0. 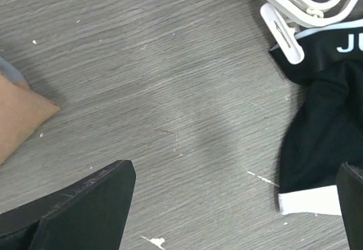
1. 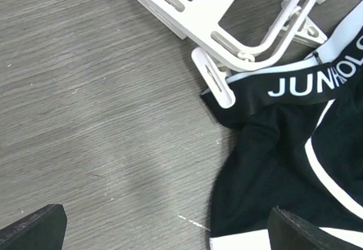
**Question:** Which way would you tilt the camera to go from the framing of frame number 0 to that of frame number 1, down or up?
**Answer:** up

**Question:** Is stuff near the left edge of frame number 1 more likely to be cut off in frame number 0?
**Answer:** no

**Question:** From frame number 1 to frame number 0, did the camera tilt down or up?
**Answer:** down

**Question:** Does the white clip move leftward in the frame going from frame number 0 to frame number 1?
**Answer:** yes

